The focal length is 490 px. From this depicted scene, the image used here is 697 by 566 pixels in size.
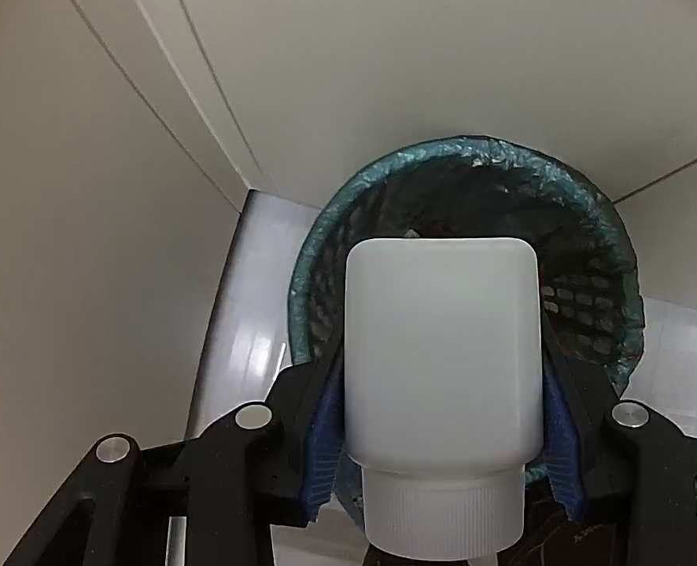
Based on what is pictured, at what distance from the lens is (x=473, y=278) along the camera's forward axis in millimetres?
92

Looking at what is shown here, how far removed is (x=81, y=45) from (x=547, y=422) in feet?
1.057

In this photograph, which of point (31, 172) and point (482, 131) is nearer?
point (31, 172)

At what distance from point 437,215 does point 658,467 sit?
0.440 meters

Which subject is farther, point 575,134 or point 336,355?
point 575,134

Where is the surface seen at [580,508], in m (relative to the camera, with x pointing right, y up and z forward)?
(0.033, -0.036, 0.063)

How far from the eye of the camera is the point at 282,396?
0.297ft

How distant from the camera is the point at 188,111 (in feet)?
1.500

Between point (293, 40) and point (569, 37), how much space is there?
0.182 m

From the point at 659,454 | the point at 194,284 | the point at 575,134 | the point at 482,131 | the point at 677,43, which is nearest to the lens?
the point at 659,454

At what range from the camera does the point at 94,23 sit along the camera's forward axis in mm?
253

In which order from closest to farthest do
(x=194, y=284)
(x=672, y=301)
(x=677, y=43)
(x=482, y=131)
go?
1. (x=677, y=43)
2. (x=482, y=131)
3. (x=194, y=284)
4. (x=672, y=301)

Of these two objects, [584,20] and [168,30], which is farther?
[168,30]

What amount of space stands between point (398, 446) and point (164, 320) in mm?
526

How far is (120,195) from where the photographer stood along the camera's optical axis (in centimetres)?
37.8

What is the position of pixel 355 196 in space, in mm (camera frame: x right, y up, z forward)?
(5, 64, 359)

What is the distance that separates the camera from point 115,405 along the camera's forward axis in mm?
459

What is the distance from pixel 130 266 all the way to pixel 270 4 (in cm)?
28.1

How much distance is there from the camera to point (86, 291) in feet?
1.181

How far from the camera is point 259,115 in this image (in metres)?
0.450

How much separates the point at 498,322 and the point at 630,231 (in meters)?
0.477

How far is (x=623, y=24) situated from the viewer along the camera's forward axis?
0.603 feet

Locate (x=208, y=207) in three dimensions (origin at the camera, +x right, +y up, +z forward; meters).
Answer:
(-0.186, 0.094, 0.616)
